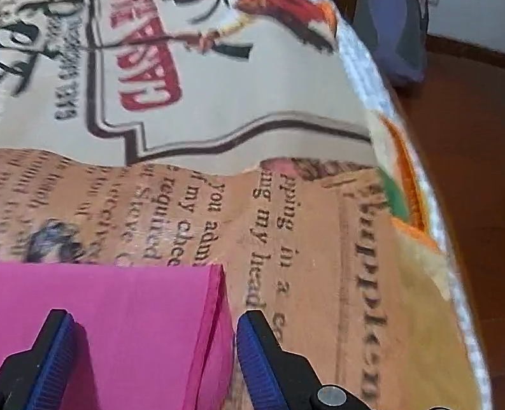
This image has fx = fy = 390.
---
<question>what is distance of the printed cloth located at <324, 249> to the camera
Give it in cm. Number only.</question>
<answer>16.4</answer>
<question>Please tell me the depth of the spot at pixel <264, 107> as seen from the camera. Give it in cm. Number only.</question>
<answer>21.0</answer>
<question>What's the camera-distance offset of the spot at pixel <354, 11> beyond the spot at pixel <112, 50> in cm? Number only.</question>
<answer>45.5</answer>
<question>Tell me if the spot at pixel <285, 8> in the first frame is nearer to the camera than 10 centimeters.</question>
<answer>nope</answer>
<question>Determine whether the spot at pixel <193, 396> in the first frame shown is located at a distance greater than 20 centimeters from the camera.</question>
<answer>nope</answer>
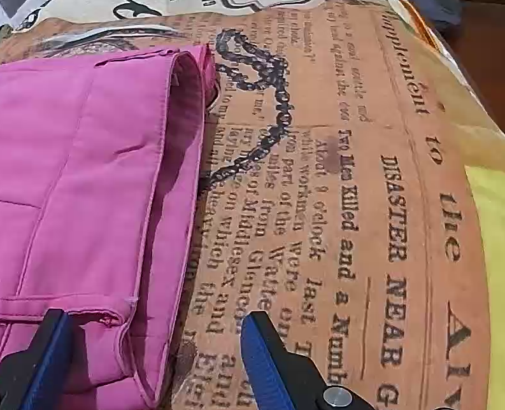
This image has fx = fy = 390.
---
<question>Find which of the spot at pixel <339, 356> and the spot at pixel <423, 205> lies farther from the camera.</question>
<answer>spot at pixel <423, 205></answer>
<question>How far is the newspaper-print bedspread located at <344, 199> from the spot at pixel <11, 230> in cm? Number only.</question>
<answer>14.6</answer>
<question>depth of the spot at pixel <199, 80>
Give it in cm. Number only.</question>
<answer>20.6</answer>
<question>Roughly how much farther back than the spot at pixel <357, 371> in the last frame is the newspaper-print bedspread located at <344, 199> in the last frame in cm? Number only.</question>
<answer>5.1</answer>
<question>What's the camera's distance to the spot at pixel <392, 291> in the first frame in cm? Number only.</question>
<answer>16.3</answer>
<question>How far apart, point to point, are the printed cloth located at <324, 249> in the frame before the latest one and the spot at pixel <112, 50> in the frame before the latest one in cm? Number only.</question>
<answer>20.5</answer>
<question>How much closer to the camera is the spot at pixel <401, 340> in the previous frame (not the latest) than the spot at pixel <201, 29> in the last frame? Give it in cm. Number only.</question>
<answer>15.7</answer>
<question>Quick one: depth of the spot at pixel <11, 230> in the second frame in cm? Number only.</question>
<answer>12.5</answer>
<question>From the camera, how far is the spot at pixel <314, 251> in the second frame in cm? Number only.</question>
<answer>16.5</answer>
